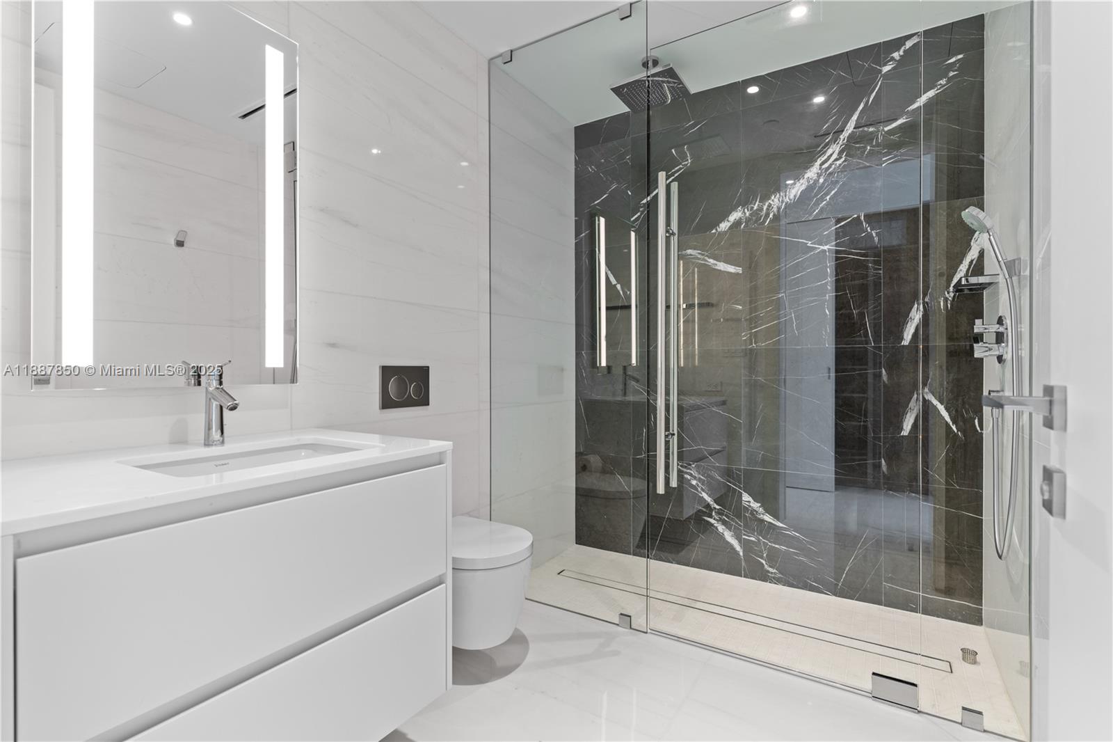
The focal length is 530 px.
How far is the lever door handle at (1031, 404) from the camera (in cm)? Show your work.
Opposite edges: (981, 402), (1066, 409)
Real span ≈ 10.0 cm
Span in the image = sqrt((1066 - 981)^2 + (409 - 402)^2) = 85 px
Depth = focal length * real span / span in the image = 530 * 10.0 / 85 = 62.4 cm
